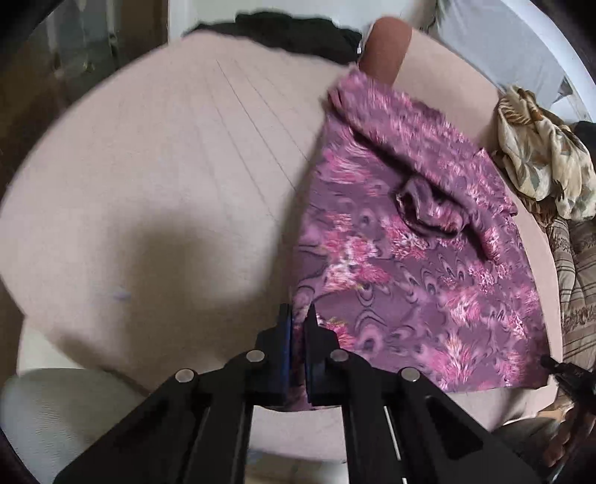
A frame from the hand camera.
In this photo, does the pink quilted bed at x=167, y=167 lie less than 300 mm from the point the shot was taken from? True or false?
True.
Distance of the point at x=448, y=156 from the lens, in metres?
Estimated at 0.336 m.
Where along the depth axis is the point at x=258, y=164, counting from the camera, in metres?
0.211 m, roughly.
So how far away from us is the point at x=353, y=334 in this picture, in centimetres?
Estimated at 15.2 cm.
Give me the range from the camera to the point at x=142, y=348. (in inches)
Looks like 4.8 in.
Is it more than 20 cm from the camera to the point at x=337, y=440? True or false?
False.
